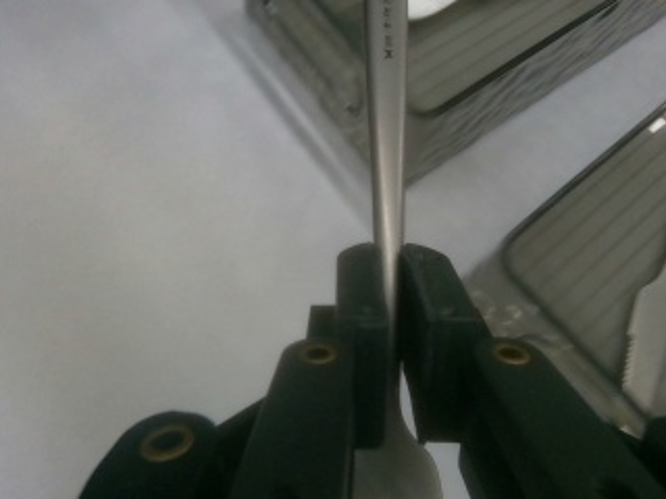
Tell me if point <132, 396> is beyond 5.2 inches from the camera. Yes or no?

Yes.

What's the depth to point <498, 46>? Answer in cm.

Somewhere near 26.7 centimetres.

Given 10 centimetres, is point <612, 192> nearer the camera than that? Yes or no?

No.

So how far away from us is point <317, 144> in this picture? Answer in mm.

Roughly 250 millimetres from the viewpoint.

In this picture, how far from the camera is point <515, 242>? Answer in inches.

9.3 inches, roughly.

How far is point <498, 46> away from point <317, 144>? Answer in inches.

Around 5.0 inches, point to point.

